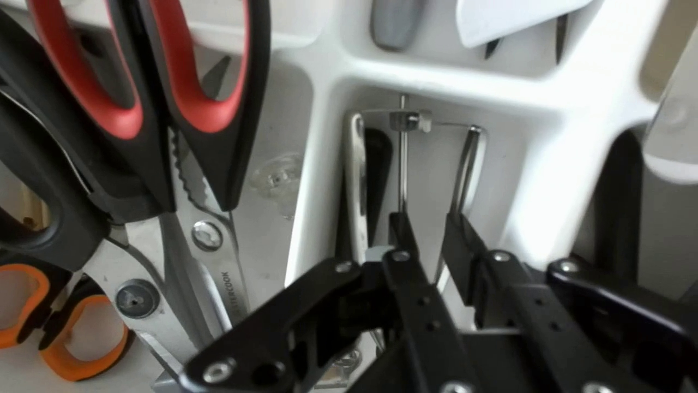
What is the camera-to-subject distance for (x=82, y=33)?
0.187 meters

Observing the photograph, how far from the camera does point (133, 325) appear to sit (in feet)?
0.618

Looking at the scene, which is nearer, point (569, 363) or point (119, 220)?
point (569, 363)

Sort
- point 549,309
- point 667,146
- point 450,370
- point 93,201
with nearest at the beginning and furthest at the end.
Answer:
point 450,370 < point 549,309 < point 667,146 < point 93,201

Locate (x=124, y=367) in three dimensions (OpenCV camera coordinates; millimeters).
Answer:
(-142, 106, 250)

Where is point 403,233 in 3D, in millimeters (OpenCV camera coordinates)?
(19, 13, 146)

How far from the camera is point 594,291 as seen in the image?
10.9 cm

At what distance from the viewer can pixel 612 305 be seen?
0.344 feet

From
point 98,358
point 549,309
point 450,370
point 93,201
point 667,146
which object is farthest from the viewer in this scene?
point 98,358

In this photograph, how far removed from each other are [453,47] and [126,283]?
0.178 m

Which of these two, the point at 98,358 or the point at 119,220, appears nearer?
the point at 119,220

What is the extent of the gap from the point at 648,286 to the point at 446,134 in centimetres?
10.3

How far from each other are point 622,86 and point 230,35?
0.441 feet

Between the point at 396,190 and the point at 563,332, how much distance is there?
111mm

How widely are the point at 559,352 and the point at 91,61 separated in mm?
221

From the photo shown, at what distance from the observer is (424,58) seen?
0.170 meters

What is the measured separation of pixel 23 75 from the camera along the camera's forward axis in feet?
0.498

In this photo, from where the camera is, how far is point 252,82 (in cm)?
13.8

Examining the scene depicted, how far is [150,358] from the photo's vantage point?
0.245 meters

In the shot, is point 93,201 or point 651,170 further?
point 93,201

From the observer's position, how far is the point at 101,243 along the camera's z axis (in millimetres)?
179

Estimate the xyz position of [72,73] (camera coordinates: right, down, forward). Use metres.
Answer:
(-0.108, -0.048, 0.155)

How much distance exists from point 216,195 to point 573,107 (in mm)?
134
